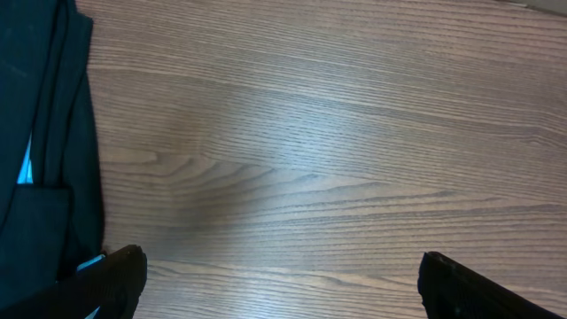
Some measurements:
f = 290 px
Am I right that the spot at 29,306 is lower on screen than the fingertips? Yes.
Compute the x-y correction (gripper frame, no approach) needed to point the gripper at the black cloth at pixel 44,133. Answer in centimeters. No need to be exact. Move the gripper 24 centimetres to the left and 3 centimetres down.
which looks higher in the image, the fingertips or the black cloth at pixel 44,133 In the image, the black cloth at pixel 44,133 appears higher than the fingertips.
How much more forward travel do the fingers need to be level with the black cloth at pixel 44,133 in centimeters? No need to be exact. 20 centimetres in the pointing direction.
